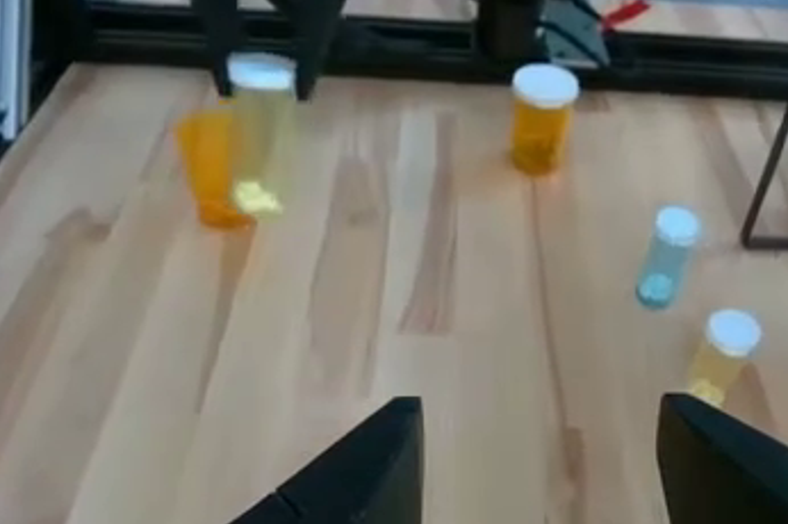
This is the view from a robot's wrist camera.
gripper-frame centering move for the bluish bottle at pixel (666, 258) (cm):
right by 9.3 / down by 6.7
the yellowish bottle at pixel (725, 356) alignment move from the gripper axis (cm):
right by 10.7 / down by 9.4
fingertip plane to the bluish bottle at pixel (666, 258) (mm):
320
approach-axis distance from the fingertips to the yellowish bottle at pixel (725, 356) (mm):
240
